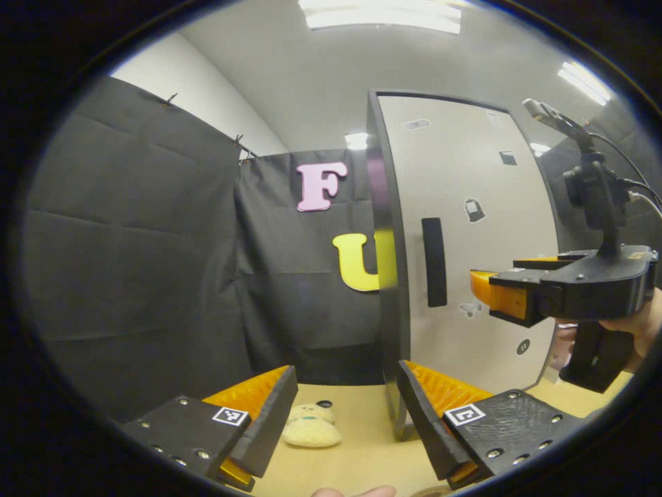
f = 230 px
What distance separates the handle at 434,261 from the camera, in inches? approx. 11.6 inches
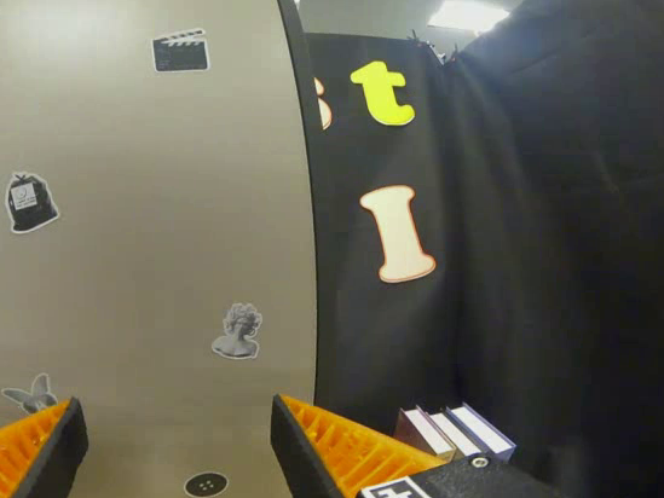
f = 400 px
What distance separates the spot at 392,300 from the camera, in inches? approx. 46.6 inches
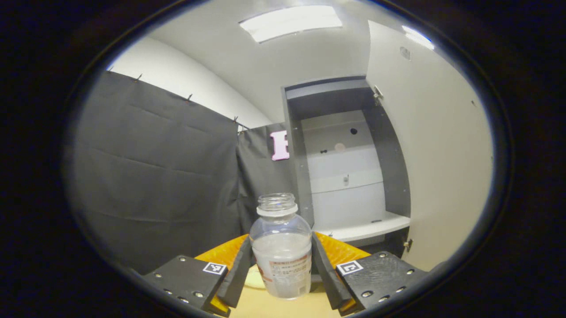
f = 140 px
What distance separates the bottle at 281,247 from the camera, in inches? approx. 3.9 inches
